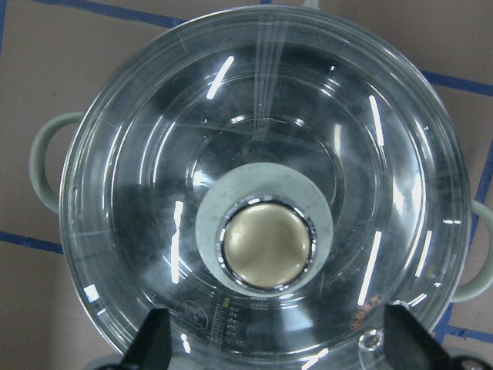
the lid seen at (154, 154) distance from fingertips = 13.5 cm
